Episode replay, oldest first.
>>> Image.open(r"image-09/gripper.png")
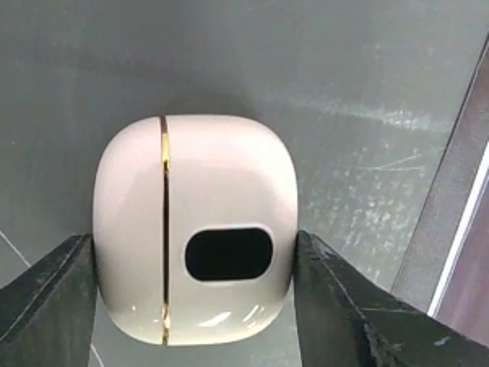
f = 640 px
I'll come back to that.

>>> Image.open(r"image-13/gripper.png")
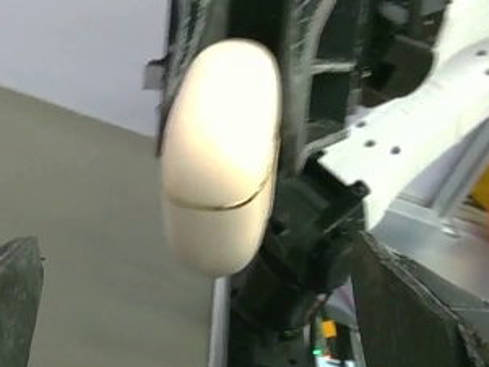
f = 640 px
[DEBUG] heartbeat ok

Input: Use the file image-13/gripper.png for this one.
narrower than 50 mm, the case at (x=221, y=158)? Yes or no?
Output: Yes.
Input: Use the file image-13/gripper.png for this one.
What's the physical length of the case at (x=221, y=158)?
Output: Maybe 54 mm.
